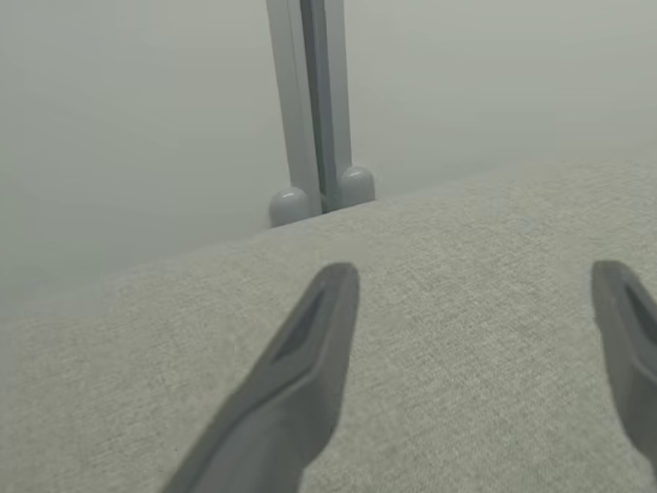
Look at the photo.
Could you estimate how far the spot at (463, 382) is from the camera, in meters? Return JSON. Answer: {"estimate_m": 0.177}
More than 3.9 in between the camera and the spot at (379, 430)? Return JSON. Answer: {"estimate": true}
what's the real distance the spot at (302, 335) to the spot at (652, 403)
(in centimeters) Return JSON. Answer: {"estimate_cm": 5.0}
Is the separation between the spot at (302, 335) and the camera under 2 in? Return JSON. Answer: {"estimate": false}
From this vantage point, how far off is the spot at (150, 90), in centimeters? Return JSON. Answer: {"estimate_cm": 50.4}
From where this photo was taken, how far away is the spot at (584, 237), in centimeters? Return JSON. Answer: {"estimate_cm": 24.5}
